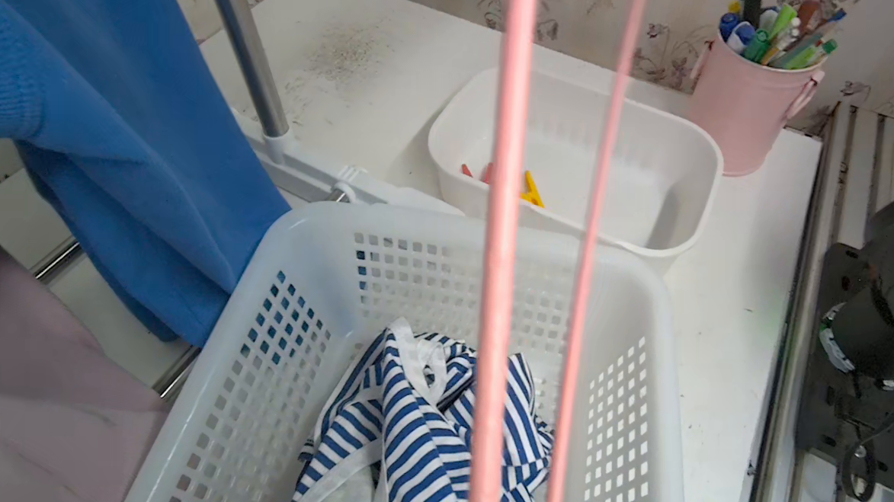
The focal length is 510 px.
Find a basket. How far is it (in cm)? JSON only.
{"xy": [348, 266], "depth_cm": 36.8}
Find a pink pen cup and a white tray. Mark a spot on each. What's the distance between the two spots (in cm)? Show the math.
Pink pen cup: at (750, 98), depth ≈ 46.1 cm
White tray: at (668, 158), depth ≈ 49.5 cm
Difference across the image ≈ 7.5 cm
Depth difference = 49.5 - 46.1 = 3.4 cm
Distance = √(difference across the image² + depth difference²) = √(7.5² + 3.4²) = 8.2 cm
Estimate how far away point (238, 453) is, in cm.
29.9
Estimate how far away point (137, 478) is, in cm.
24.7
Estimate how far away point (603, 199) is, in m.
0.502
